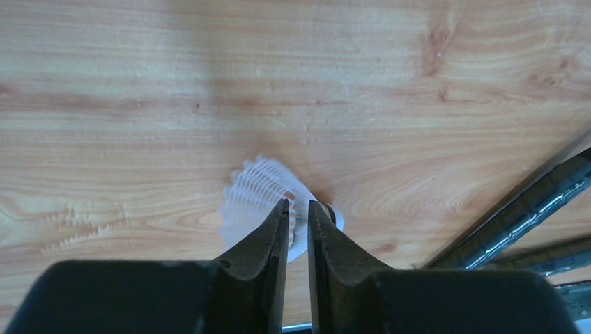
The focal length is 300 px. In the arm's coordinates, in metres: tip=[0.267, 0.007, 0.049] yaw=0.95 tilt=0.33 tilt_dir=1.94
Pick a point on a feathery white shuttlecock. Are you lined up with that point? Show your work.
Feathery white shuttlecock: pixel (265, 184)
Going straight down, the gripper lands at: (285, 158)
Error right in the image ≈ -0.013 m
Error up in the image ≈ -0.017 m
Image right, in the arm's axes = (cos(yaw), sin(yaw)) = (cos(0.95), sin(0.95)) = (0.582, 0.813)
Image up, in the arm's axes = (-sin(yaw), cos(yaw)) = (-0.813, 0.582)
Move = error right × image right + error up × image up = -0.013 × (0.582, 0.813) + (-0.017) × (-0.813, 0.582) = (0.006, -0.020) m
New position = tip + move = (0.267, 0.007) + (0.006, -0.020) = (0.273, -0.013) m
Distance to move = √(0.006² + (-0.020)²) = 0.021 m
Lined up (within 0.02 m)? 0.021 ≥ 0.02, so no
